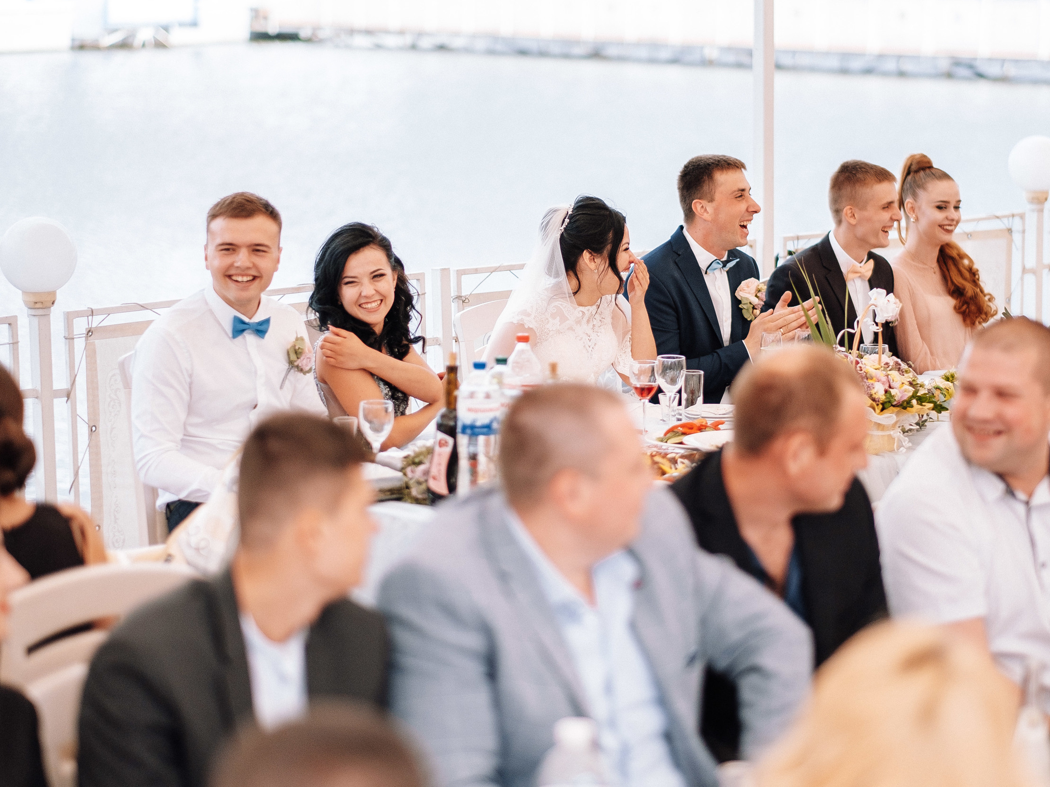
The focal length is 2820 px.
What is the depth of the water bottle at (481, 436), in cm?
607.4
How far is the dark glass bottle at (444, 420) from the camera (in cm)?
612.3
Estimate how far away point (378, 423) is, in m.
6.125
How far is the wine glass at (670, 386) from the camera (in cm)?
713.6
